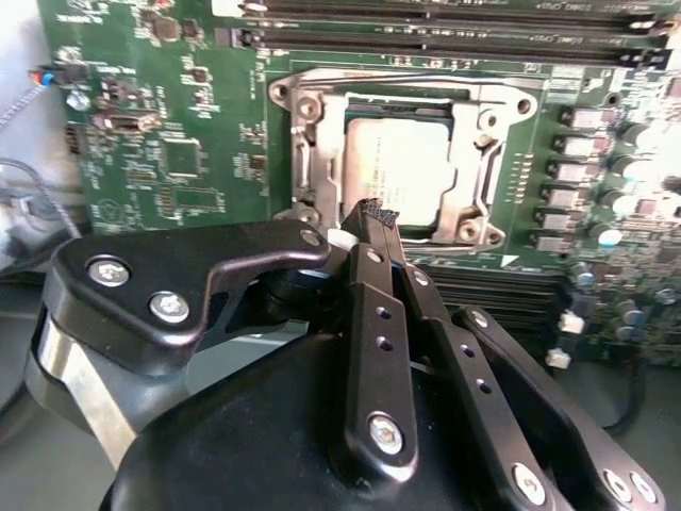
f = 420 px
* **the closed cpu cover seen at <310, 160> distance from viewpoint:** 6.8 inches
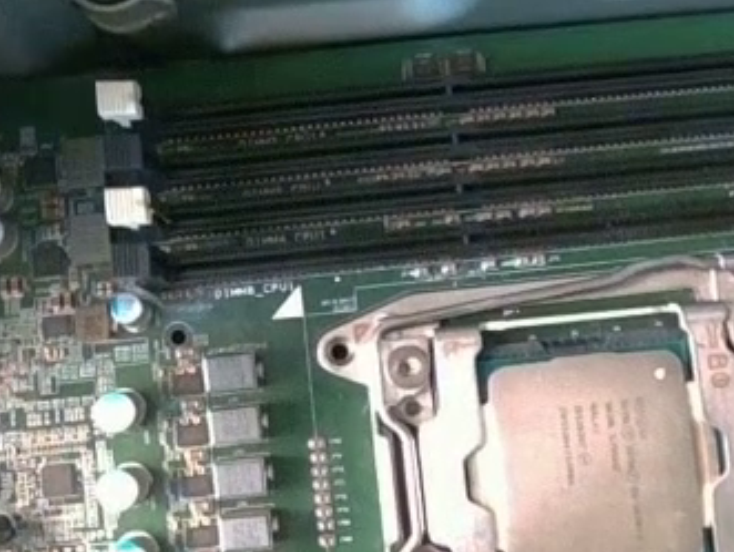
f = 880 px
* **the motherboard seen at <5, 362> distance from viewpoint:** 7.0 inches
